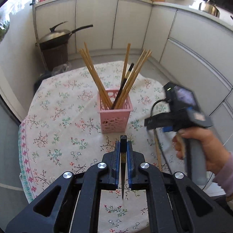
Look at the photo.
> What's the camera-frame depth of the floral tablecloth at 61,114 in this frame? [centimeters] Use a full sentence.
The depth of the floral tablecloth at 61,114 is 33.6 centimeters.
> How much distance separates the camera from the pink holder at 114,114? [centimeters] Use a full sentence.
The camera is separated from the pink holder at 114,114 by 24.6 centimeters.
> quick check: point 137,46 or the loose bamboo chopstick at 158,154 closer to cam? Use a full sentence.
Weighing point 137,46 against the loose bamboo chopstick at 158,154 for camera distance, the nearer is the loose bamboo chopstick at 158,154.
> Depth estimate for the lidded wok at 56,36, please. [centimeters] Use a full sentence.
The camera is separated from the lidded wok at 56,36 by 57.3 centimeters.
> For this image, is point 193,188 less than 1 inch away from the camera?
No.
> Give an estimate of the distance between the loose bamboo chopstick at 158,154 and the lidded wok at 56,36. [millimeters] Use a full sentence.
A straight line from the loose bamboo chopstick at 158,154 to the lidded wok at 56,36 would be 963 millimeters long.
